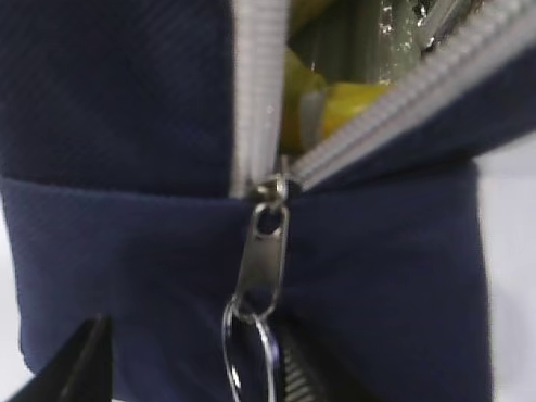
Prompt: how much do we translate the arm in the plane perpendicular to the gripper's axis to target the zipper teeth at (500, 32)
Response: right by 1.5 inches, up by 2.7 inches

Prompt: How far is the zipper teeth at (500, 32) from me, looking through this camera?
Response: 2.5 inches

